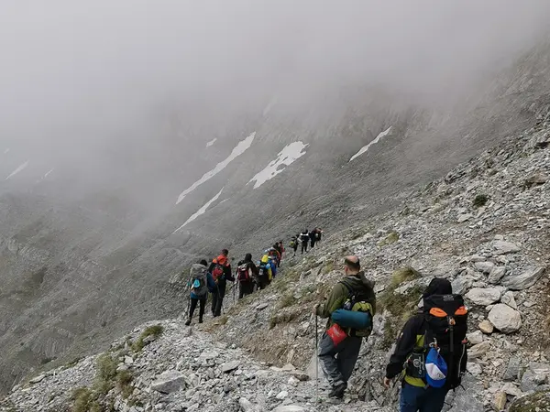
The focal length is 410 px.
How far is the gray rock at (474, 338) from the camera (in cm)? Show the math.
Edges: (467, 339), (483, 334)
Real span ~ 29.6 cm
Apparent span = sqrt((483 - 467)**2 + (339 - 334)**2) = 17 px
Depth = focal length * real span / apparent span = 410 * 29.6 / 17 = 713.9 cm
